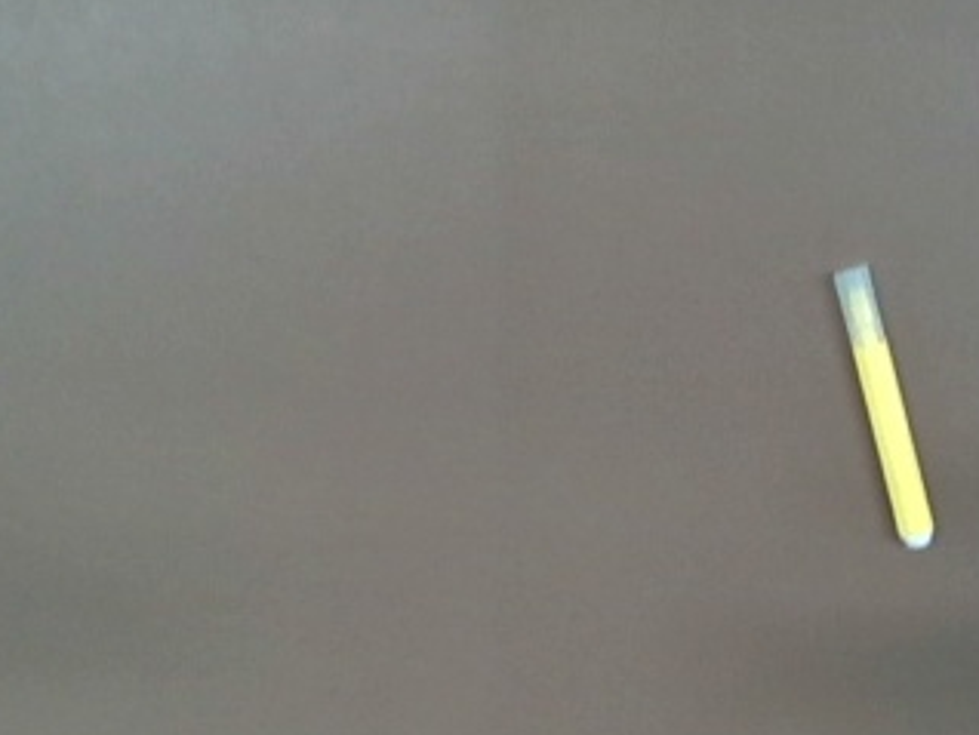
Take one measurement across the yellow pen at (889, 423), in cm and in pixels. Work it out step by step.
Actual span: about 13.5 cm
Edges: (850, 267), (921, 548)
Span in the image = sqrt((921 - 850)^2 + (548 - 267)^2) = 290 px
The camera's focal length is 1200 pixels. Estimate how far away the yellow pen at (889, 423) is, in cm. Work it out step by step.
Distance from the camera = focal length * actual span / span in the image = 1200 * 13.5 / 290 = 55.9 cm
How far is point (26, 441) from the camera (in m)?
0.577
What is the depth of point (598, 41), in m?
0.520
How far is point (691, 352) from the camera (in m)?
0.548
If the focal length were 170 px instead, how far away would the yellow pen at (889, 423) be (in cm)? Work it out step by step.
Distance from the camera = focal length * actual span / span in the image = 170 * 13.5 / 290 = 7.9 cm
